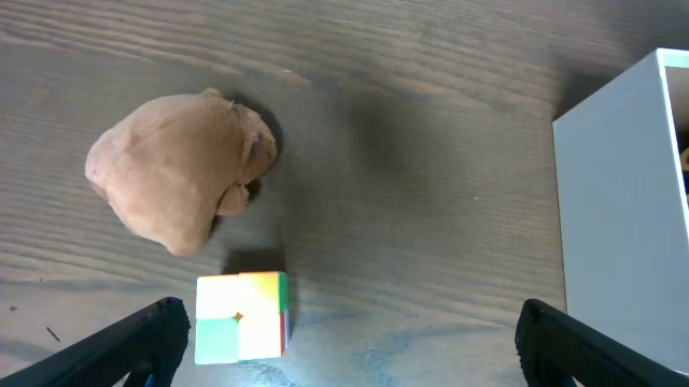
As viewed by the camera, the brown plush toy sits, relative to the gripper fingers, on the left.
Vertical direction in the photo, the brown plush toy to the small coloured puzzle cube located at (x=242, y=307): down.
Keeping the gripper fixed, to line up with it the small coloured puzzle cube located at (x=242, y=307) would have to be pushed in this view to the right.
